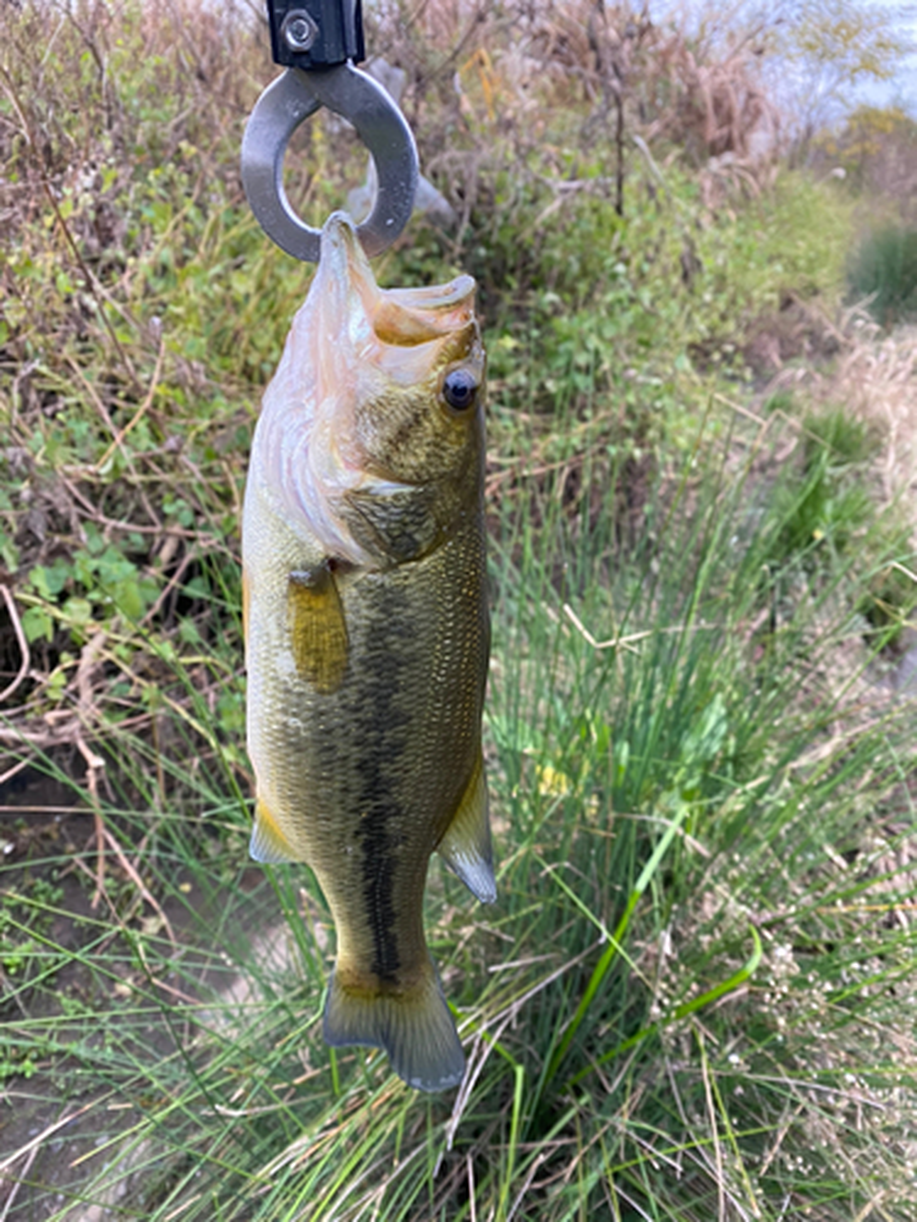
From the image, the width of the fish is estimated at 7.0 centimeters.
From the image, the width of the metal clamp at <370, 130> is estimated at 4.8 centimeters.
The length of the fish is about 26.0 centimeters.
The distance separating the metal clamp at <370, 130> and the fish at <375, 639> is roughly 13.9 centimeters.
